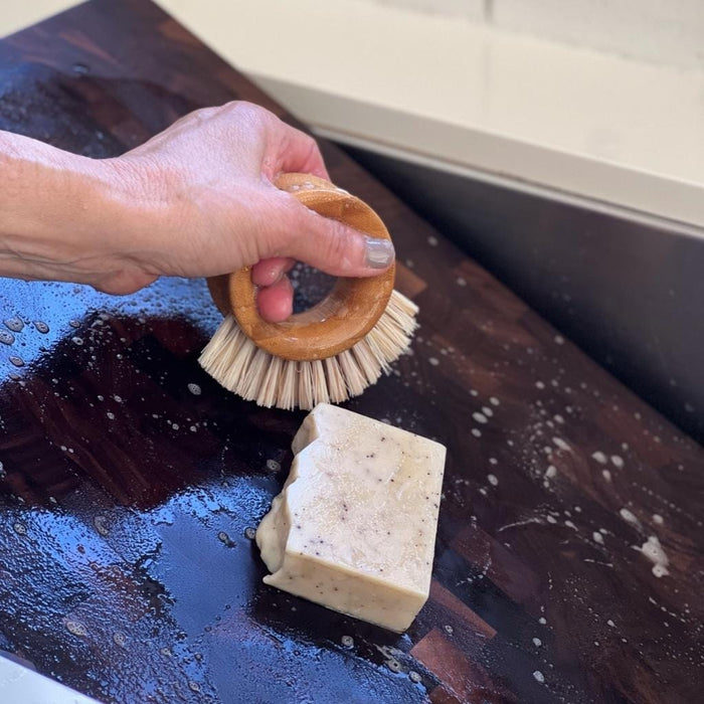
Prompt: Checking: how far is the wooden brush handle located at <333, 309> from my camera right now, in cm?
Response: 54.1cm

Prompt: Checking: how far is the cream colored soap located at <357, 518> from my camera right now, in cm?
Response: 48.2cm

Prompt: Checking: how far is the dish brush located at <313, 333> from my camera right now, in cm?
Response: 52.9cm

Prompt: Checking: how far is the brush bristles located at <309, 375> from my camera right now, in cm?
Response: 54.2cm

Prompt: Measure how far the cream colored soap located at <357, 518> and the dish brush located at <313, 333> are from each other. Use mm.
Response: 85mm

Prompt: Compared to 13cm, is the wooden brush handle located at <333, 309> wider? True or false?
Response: False

